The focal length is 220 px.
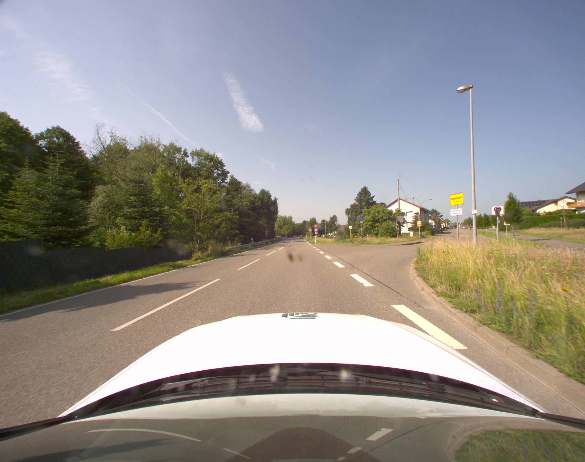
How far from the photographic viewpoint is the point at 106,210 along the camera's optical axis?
28.7m

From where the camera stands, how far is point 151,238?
46.0 feet

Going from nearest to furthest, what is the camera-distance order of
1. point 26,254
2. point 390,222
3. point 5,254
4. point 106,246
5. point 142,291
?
point 142,291 < point 5,254 < point 26,254 < point 106,246 < point 390,222

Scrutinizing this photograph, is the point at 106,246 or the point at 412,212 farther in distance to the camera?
the point at 412,212

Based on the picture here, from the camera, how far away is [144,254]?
13490 mm

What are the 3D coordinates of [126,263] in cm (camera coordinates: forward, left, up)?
(1214, 940, -185)

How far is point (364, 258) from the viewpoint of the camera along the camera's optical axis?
35.1 feet

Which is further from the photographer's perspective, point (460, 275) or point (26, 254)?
point (26, 254)

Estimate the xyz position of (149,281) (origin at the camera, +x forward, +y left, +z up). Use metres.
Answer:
(7.91, 5.32, -1.86)

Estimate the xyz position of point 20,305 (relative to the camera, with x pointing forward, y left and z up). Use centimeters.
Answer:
(520, 657, -178)

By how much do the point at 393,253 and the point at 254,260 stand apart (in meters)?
8.00

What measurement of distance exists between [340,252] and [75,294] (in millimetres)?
12147

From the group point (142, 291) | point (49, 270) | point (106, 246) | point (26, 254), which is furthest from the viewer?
point (106, 246)

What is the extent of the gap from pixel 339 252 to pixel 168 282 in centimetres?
975

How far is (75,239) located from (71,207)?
1491mm

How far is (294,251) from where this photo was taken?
58.1 ft

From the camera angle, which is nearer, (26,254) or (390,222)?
(26,254)

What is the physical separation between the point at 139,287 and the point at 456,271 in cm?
877

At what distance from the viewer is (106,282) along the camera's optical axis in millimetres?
7411

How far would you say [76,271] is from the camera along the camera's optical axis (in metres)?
9.44

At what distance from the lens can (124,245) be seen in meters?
11.9

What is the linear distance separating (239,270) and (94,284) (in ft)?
15.2

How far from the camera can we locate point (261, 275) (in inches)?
307
